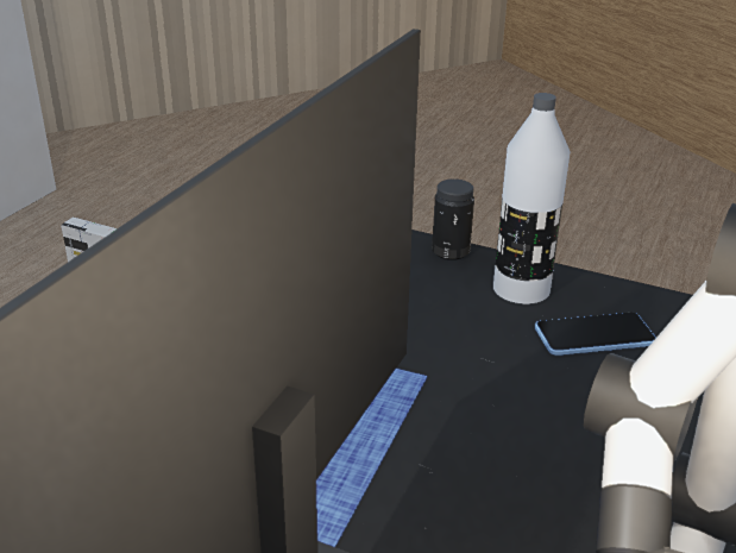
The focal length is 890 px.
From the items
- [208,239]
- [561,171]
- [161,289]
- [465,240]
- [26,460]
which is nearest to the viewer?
[26,460]

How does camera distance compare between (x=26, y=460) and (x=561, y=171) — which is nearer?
(x=26, y=460)

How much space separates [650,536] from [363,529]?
404 mm

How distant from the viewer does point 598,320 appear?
1296 millimetres

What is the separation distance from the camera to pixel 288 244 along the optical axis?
2.190 ft

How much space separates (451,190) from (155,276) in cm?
92.9

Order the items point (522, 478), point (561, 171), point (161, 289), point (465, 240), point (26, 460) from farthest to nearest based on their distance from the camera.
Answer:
point (465, 240)
point (561, 171)
point (522, 478)
point (161, 289)
point (26, 460)

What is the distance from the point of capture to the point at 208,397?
1.997 feet

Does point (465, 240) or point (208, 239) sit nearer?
point (208, 239)

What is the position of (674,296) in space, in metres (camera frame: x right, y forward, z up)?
(0.472, 1.369, -0.031)

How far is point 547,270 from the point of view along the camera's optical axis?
1329 mm

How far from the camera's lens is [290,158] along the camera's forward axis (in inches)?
25.17

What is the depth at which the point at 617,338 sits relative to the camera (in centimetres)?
125.8

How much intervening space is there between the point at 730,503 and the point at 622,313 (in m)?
0.541

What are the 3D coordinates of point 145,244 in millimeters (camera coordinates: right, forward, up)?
(-125, 501, 18)

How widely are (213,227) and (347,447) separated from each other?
562mm

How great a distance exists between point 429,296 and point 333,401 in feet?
1.807

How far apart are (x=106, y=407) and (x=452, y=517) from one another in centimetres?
56.6

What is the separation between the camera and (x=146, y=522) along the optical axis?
0.571m

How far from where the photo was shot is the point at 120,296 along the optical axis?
49.0 centimetres

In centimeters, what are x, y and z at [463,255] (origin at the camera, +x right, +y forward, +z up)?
(15.5, 145.0, 3.5)

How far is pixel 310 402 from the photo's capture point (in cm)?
71.0

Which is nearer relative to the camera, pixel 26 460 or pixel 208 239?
pixel 26 460
